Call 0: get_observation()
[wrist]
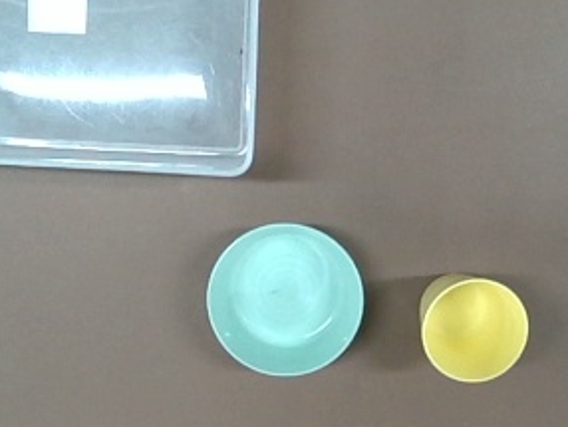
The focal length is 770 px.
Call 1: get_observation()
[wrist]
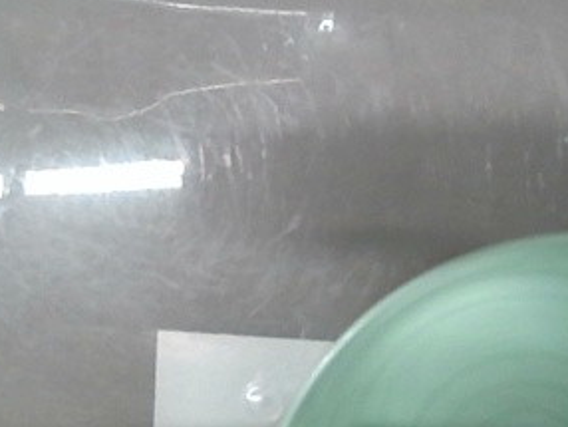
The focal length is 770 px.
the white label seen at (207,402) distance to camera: 7.4 inches
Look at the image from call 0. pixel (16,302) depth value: 25.3 inches
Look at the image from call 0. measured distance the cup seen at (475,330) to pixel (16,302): 14.7 inches
